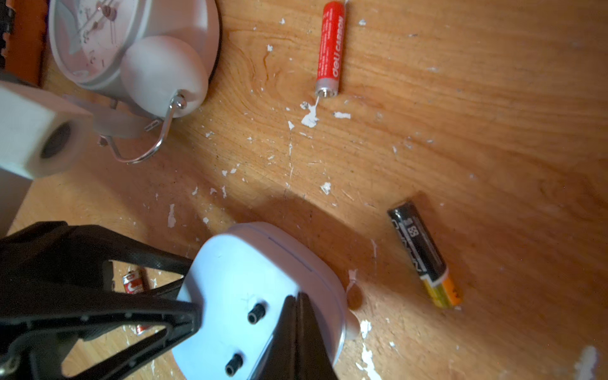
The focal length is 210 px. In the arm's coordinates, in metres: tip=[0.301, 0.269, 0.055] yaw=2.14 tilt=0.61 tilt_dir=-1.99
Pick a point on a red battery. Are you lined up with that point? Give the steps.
Red battery: at (328, 49)
Spot straight below the gripper: (322, 274)
Offset right in the picture ≈ 0.006 m
Offset up in the picture ≈ 0.124 m
Picture right, in the arm's axes = (cos(yaw), sin(yaw)) = (cos(2.14), sin(2.14)) = (-0.539, 0.842)
Picture up, in the arm's axes = (-sin(yaw), cos(yaw)) = (-0.842, -0.539)
Move = offset right * picture right + offset up * picture up = 0.006 * (-0.539, 0.842) + 0.124 * (-0.842, -0.539) = (-0.108, -0.062) m
Target = tip + move = (0.301, 0.269) + (-0.108, -0.062) = (0.193, 0.207) m
Distance to move = sqrt((-0.108)^2 + (-0.062)^2) = 0.125 m
Lined up (within 0.02 m)? 0.125 >= 0.02, so no
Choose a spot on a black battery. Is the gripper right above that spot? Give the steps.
Black battery: at (425, 254)
Spot straight below the gripper: (322, 274)
Offset right in the picture ≈ 0.053 m
Offset up in the picture ≈ 0.020 m
Picture right, in the arm's axes = (cos(yaw), sin(yaw)) = (cos(2.14), sin(2.14)) = (-0.539, 0.842)
Picture up, in the arm's axes = (-sin(yaw), cos(yaw)) = (-0.842, -0.539)
Move = offset right * picture right + offset up * picture up = 0.053 * (-0.539, 0.842) + 0.020 * (-0.842, -0.539) = (-0.045, 0.034) m
Target = tip + move = (0.301, 0.269) + (-0.045, 0.034) = (0.256, 0.303) m
Distance to move = sqrt((-0.045)^2 + 0.034^2) = 0.056 m
Lined up (within 0.02 m)? 0.056 >= 0.02, so no
